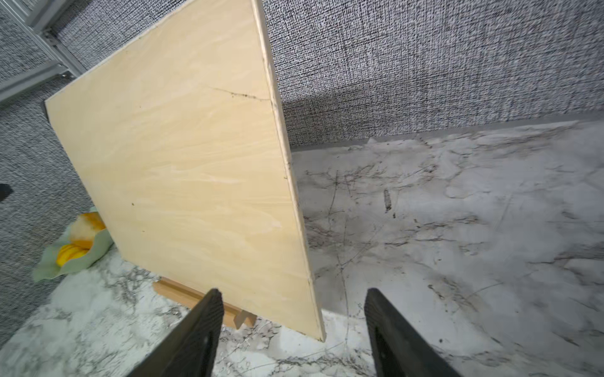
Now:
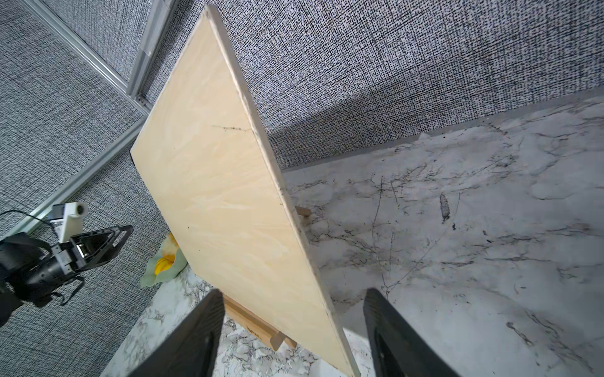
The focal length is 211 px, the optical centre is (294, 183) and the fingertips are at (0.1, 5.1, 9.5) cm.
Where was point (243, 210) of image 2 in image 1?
[233, 182]
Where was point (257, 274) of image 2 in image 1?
[232, 252]
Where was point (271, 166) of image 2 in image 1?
[283, 140]
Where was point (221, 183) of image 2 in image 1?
[207, 153]
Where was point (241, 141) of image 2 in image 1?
[251, 110]
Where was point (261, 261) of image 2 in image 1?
[240, 238]
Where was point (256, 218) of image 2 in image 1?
[248, 191]
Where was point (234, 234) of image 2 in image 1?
[208, 210]
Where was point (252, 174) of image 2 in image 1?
[256, 146]
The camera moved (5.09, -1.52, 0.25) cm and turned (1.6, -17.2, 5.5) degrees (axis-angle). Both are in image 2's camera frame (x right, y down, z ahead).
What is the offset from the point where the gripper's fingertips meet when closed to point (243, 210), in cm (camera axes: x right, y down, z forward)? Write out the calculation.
In image 1: (233, 182)
Lens distortion: small
Corrected for the turn = (233, 182) rotated by (-1.6, 17.2, -5.5) degrees = (298, 190)
Parallax in x = 298 - 243 = 55 px
Pixels from centre = 298 - 294 = 4 px
Depth = (focal length * move right - pixels from centre * move ahead) / parallax = (211 * 5.09 - 4 * 0.25) / 55 = (1073.99 - 1) / 55 = 1072.99 / 55 = 19.5 cm
Right of the camera: about -4.7 cm
Down from the camera: about 2.3 cm
From the fingertips = (right, down, depth) - fingertips = (-4.7, 2.3, 19.5) - (0.1, 5.1, 9.5) = (-4.8, -2.8, 10.0) cm
Between the fingers? no
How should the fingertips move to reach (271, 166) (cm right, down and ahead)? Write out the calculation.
In image 1: (283, 140)
Lens distortion: small
Corrected for the turn = (283, 140) rotated by (-1.6, 17.2, -5.5) degrees = (343, 143)
Parallax in x = 343 - 271 = 72 px
Pixels from centre = 343 - 294 = 49 px
Depth = (focal length * move right - pixels from centre * move ahead) / parallax = (211 * 5.09 - 49 * 0.25) / 72 = (1073.99 - 12.25) / 72 = 1061.74 / 72 = 14.7 cm
Right of the camera = (x - centre x) * depth / focal length = (271 - 294) * 14.7 / 211 = -1.6 cm
Down from the camera = (y - centre y) * depth / focal length = (166 - 183) * 14.7 / 211 = -1.2 cm
From the fingertips = (right, down, depth) - fingertips = (-1.6, -1.2, 14.7) - (0.1, 5.1, 9.5) = (-1.7, -6.3, 5.2) cm
Between the fingers? no
